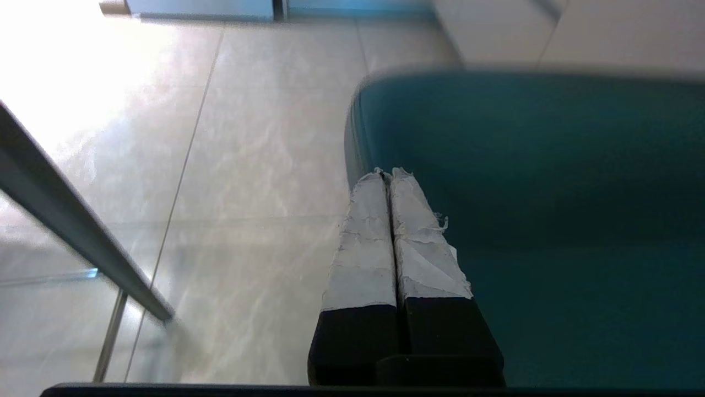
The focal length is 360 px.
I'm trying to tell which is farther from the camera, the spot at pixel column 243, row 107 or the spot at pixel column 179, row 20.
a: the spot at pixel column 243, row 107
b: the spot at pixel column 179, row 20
b: the spot at pixel column 179, row 20
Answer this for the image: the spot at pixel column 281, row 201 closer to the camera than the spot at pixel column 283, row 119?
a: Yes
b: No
a: Yes
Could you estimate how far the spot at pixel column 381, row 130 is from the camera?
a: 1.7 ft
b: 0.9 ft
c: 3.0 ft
b: 0.9 ft
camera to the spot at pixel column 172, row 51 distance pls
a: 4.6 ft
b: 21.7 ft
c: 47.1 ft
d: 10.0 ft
a: 4.6 ft
